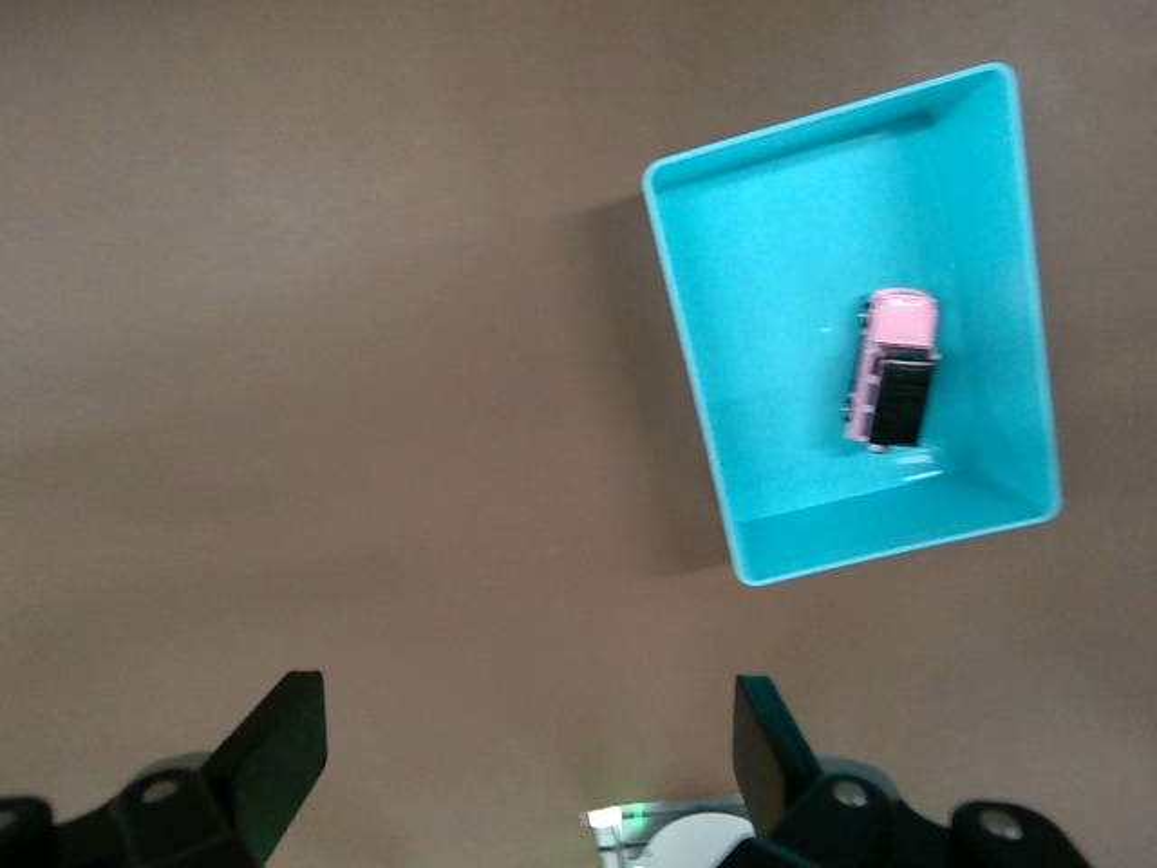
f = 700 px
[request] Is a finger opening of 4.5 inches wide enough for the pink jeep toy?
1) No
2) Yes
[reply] 2) Yes
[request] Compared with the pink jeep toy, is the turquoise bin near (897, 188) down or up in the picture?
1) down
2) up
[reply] 2) up
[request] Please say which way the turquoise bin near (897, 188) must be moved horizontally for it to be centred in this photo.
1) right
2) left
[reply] 2) left
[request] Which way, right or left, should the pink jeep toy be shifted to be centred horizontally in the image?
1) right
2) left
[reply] 2) left
